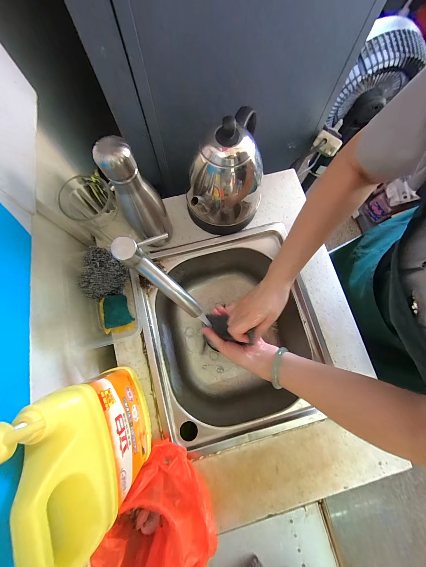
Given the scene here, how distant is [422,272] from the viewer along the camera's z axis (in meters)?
0.202

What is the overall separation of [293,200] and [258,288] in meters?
0.234

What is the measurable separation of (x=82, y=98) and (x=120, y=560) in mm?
675

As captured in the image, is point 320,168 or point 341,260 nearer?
point 341,260

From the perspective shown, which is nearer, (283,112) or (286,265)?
(286,265)

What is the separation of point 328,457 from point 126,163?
1.790 feet

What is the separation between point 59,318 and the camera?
1.108 ft

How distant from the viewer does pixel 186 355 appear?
57.5 centimetres

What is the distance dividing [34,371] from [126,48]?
44.6 cm

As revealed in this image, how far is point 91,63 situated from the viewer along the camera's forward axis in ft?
1.054

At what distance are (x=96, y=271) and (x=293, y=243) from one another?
0.326m

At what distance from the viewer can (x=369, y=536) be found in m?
1.172

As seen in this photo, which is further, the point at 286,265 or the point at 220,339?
the point at 220,339

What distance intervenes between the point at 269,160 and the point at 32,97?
501 millimetres

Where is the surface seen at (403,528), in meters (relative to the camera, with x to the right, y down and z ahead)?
(0.993, 1.274, 1.174)

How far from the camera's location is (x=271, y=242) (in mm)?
468

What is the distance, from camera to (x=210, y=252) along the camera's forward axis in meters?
0.465

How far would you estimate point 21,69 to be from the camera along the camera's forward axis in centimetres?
31.0

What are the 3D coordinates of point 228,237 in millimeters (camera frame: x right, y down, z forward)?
(32, -93, 461)

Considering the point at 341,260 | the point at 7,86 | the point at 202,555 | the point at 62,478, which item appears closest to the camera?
the point at 62,478

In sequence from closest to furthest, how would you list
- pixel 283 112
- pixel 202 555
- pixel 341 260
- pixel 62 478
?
1. pixel 62 478
2. pixel 202 555
3. pixel 283 112
4. pixel 341 260

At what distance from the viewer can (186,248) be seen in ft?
1.495

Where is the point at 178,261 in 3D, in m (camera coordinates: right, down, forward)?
(-0.069, -0.045, 0.454)
